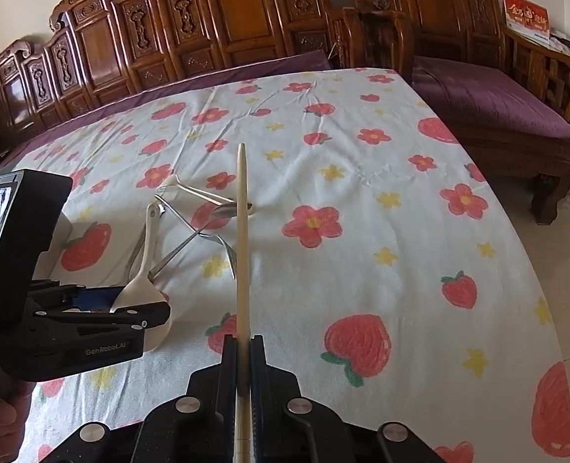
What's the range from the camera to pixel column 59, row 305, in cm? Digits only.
17.8
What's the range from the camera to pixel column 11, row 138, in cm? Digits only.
131.6
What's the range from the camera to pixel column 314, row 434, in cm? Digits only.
6.4
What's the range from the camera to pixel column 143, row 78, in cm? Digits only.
118.8
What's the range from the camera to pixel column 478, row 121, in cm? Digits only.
67.3
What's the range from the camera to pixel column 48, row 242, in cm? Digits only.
11.4
